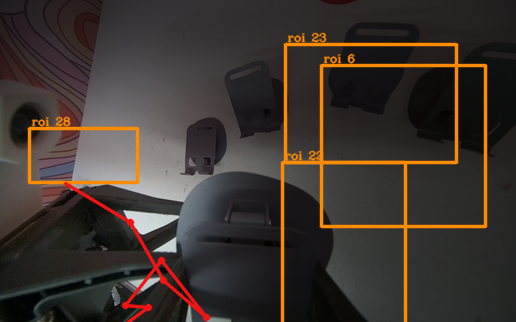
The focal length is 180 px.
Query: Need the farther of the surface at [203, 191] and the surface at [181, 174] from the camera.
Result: The surface at [181, 174]
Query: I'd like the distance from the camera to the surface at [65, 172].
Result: 51.6 centimeters
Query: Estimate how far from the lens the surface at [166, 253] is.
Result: 10.7 centimeters
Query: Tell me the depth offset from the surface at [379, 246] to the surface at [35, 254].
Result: -14.1 centimeters
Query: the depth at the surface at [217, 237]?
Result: 8.3 centimeters
